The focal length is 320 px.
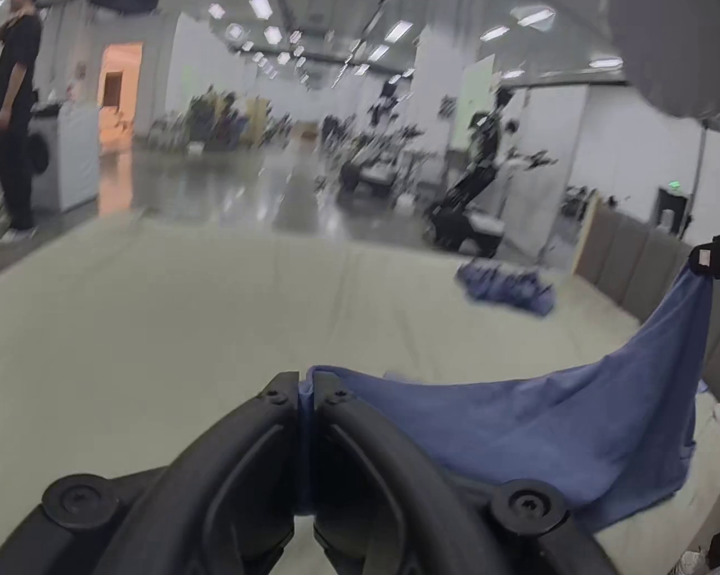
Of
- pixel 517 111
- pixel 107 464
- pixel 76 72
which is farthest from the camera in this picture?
pixel 76 72

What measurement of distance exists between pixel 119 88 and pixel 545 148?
7950 millimetres

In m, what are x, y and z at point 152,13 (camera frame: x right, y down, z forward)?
(-4.220, -5.776, 3.830)

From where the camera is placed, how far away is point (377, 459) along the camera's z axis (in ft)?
0.232

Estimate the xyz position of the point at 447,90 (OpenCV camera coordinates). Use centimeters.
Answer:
(189.9, -379.6, 532.2)

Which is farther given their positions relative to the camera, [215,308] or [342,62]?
[342,62]

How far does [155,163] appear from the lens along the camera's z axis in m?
3.783

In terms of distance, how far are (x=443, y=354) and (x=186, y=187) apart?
11.042 feet

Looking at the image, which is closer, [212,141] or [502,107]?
[502,107]

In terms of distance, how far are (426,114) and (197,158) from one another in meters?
4.476

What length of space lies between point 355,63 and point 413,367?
7.813 metres

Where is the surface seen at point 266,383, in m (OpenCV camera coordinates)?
(-0.132, 0.144, 0.436)

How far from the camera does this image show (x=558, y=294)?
102.7cm

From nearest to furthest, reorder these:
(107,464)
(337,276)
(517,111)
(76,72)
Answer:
(107,464), (337,276), (517,111), (76,72)

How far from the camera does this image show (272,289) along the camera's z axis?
67.4 cm

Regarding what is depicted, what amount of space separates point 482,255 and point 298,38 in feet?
21.840

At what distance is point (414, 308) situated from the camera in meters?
0.743

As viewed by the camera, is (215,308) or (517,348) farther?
(517,348)

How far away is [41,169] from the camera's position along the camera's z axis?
55.07 inches

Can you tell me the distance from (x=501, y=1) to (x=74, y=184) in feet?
29.019

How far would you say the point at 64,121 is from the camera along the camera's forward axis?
4.373 feet

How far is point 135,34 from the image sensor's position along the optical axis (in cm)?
397.1

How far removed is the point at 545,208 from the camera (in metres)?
2.799
